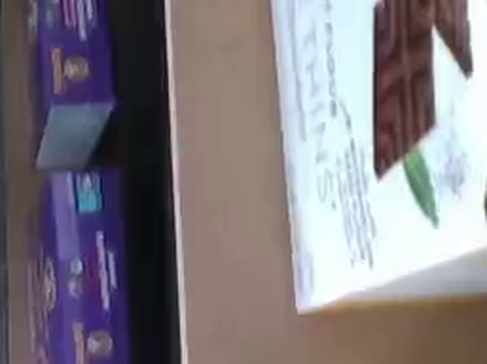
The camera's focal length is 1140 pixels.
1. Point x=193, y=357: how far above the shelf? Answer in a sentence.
It's 0.0 cm up.
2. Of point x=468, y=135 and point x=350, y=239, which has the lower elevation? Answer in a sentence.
It's point x=350, y=239.
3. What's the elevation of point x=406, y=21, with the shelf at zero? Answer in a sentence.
It's 9.4 cm up.
